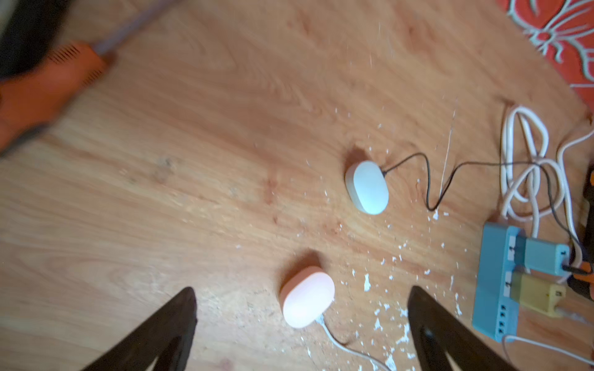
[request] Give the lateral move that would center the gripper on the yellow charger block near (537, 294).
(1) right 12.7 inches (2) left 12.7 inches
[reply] 1
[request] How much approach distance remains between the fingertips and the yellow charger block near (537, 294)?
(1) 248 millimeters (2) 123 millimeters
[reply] 2
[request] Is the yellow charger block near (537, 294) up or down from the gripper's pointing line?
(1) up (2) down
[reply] 2
